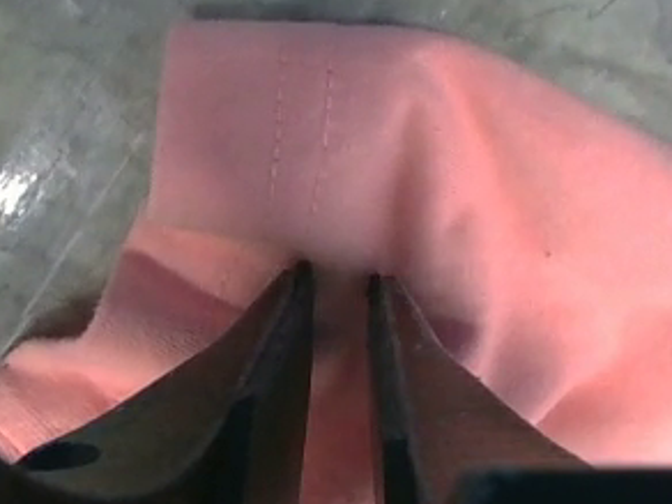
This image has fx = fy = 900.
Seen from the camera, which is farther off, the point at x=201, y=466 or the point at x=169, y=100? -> The point at x=169, y=100
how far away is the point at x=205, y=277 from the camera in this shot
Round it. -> 15 centimeters
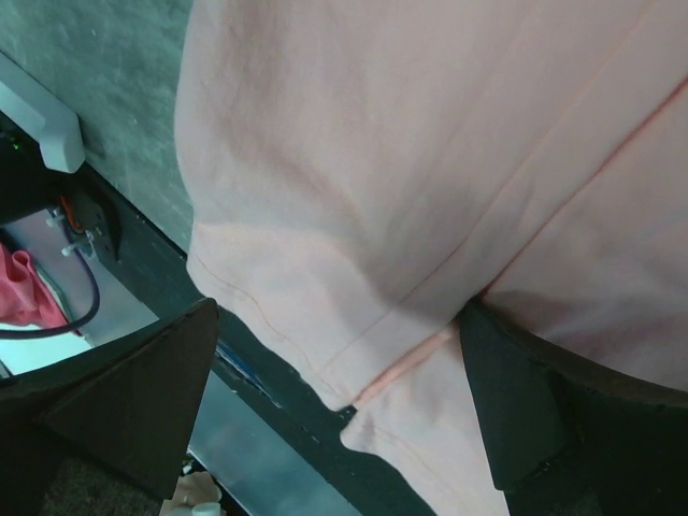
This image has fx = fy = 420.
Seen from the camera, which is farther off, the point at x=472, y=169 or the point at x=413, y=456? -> The point at x=413, y=456
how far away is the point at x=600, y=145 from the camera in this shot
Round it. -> 10 centimeters
